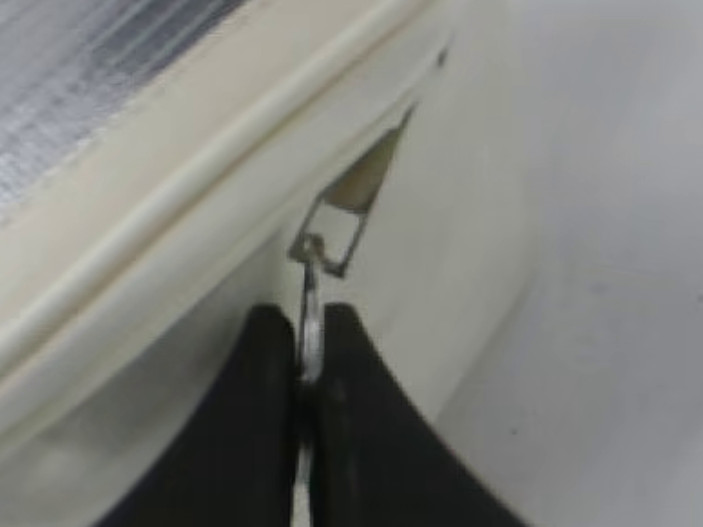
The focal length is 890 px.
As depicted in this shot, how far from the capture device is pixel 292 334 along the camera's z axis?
0.110m

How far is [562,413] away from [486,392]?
17mm

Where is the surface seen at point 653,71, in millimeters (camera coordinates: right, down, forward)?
(77, -49, 228)

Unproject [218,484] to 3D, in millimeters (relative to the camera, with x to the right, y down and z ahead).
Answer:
(-12, 19, 80)

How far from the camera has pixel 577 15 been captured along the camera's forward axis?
9.51 inches

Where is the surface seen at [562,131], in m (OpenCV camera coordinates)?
(0.054, -0.034, 0.227)

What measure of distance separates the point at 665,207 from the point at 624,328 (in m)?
0.032

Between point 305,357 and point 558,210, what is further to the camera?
point 558,210

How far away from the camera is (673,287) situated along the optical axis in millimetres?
203

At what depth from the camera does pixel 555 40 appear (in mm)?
240

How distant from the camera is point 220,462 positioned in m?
0.083

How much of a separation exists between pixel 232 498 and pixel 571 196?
159 mm

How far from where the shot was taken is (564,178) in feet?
0.725

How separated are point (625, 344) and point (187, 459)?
13.8 centimetres

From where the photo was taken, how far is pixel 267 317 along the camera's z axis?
115 millimetres

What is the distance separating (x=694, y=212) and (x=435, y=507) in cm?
15.5

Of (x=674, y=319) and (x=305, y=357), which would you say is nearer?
(x=305, y=357)

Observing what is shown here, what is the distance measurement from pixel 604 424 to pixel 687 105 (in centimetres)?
8.3

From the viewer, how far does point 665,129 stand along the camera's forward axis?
22.0cm

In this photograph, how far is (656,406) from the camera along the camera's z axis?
0.193m
